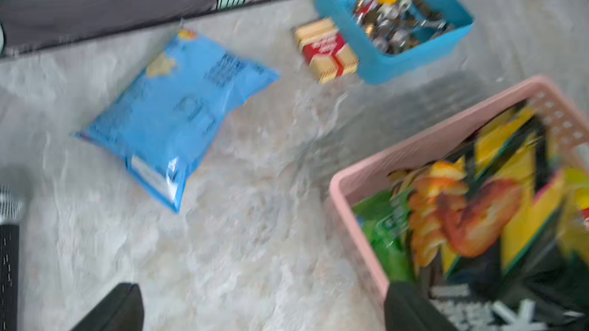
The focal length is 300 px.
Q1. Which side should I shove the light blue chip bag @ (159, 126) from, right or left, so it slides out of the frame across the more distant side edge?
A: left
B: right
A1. A

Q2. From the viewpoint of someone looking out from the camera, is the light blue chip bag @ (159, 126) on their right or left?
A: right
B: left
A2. B

